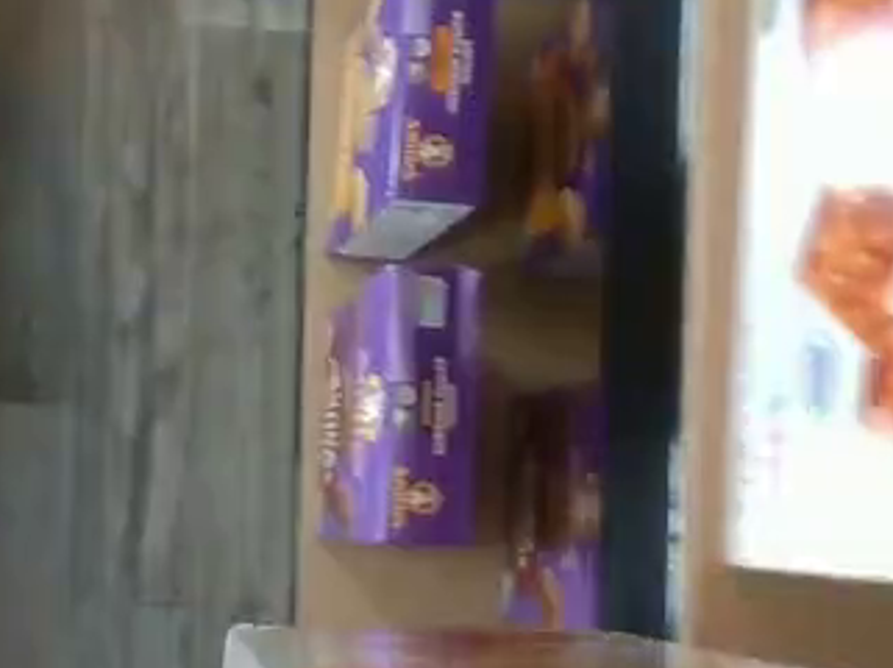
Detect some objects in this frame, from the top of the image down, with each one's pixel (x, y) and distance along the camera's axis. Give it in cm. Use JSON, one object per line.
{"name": "purple snack box", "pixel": [399, 432], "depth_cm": 82.4}
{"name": "purple snack box", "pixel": [552, 580], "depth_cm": 92.9}

